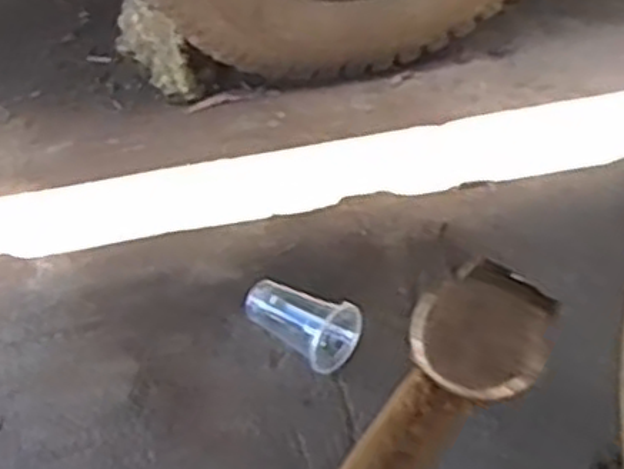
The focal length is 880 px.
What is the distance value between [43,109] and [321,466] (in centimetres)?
84.5

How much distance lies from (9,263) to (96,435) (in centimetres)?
34.2

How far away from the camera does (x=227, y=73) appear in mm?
1626

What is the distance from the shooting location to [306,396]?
3.665 feet

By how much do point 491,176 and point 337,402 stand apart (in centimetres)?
51.9

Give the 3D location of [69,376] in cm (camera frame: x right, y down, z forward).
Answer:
(-30.7, 18.3, 108.9)

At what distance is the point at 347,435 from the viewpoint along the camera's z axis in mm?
1091

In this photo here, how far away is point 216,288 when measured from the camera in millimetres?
1251

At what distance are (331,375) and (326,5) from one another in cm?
68.0

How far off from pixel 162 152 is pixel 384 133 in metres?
0.371

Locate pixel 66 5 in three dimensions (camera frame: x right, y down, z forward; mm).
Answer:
(-512, -488, 1803)

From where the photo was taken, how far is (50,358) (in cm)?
110.6

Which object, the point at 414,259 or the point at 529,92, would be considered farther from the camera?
the point at 529,92

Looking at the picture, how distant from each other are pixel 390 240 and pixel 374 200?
0.085 m

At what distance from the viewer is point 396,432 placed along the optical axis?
24.2 centimetres

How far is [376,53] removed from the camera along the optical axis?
1.660m

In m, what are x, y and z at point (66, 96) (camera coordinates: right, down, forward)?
(-0.441, -0.253, 1.549)

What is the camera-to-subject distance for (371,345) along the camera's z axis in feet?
3.936

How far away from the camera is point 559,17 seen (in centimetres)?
184.8
